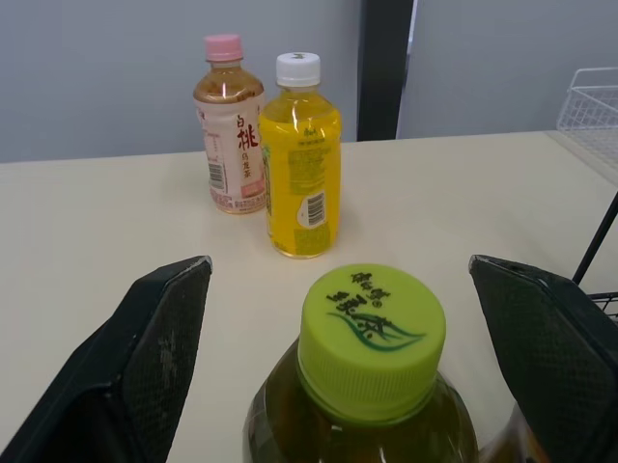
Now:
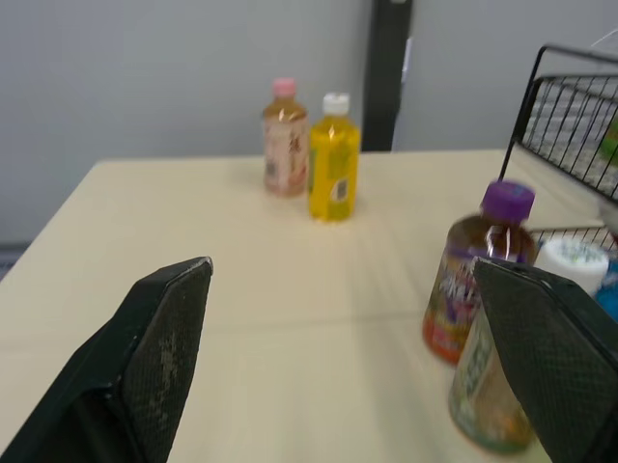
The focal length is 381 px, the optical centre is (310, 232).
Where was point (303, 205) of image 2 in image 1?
[264, 230]
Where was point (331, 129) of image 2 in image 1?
[293, 113]
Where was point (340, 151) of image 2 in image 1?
[308, 149]
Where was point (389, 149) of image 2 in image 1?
[393, 136]
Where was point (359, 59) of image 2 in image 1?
[352, 15]
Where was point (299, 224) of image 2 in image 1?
[255, 259]
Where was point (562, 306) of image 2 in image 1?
on the gripper
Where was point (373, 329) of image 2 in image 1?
out of view
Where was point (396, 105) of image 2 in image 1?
[401, 77]
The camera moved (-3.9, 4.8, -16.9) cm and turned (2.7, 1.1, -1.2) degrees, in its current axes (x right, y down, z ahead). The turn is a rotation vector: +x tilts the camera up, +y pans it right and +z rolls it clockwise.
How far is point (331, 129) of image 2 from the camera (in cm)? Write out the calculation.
In image 1: (293, 113)
Lens distortion: small
With the camera's turn undone = (293, 113) rotated by (-2.7, -1.1, 1.2) degrees = (288, 132)
Shift in x = 288 - 331 = -43 px
Pixels from centre = 288 - 310 = -22 px
Depth = (focal length * move right - pixels from centre * move ahead) / shift = (381 * (-3.9) - (-22) * (-16.9)) / (-43) = (-1485.9 - 371.8) / (-43) = -1857.7 / (-43) = 43.2 cm
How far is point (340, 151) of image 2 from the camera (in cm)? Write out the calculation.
In image 1: (308, 149)
Lens distortion: small
With the camera's turn undone = (308, 149) rotated by (-2.7, -1.1, 1.2) degrees = (302, 168)
Shift in x = 302 - 340 = -38 px
Pixels from centre = 302 - 310 = -8 px
Depth = (focal length * move right - pixels from centre * move ahead) / shift = (381 * (-3.9) - (-8) * (-16.9)) / (-38) = (-1485.9 - 135.2) / (-38) = -1621.1 / (-38) = 42.7 cm
